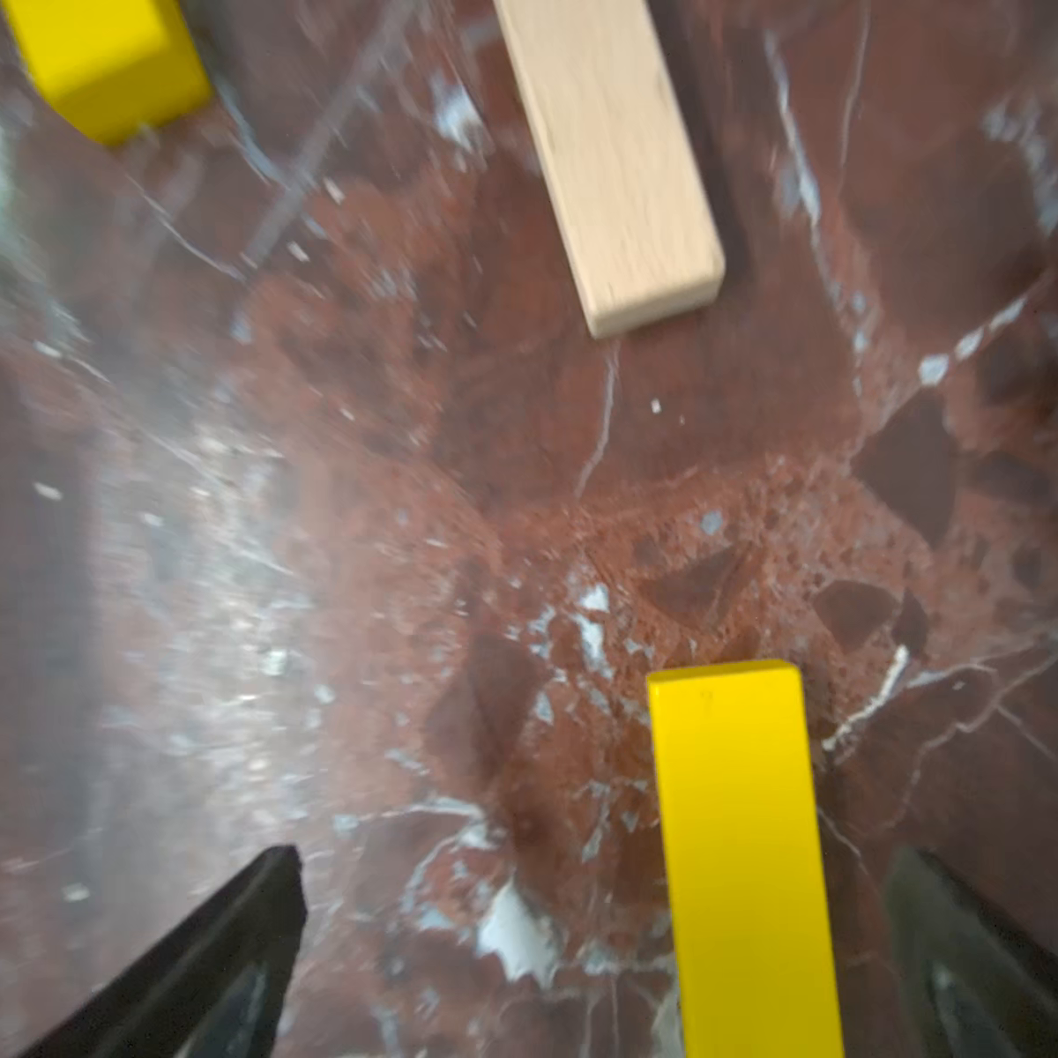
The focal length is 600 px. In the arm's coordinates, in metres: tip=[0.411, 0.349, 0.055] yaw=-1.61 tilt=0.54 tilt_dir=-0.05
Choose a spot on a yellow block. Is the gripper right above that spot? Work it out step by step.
Yellow block: at (735, 826)
Where the gripper would land: (595, 791)
Offset right in the picture ≈ 0.027 m
Offset up in the picture ≈ -0.002 m
Picture right, in the arm's axes = (cos(yaw), sin(yaw)) = (cos(-1.61), sin(-1.61)) = (-0.039, -0.999)
Picture up, in the arm's axes = (-sin(yaw), cos(yaw)) = (0.999, -0.039)
Move = offset right × picture right + offset up × picture up = 0.027 × (-0.039, -0.999) + (-0.002) × (0.999, -0.039) = (-0.003, -0.027) m
Target = tip + move = (0.411, 0.349) + (-0.003, -0.027) = (0.408, 0.322) m
Distance to move = √((-0.003)² + (-0.027)²) = 0.027 m
Lined up (within 0.02 m)? 0.027 ≥ 0.02, so no
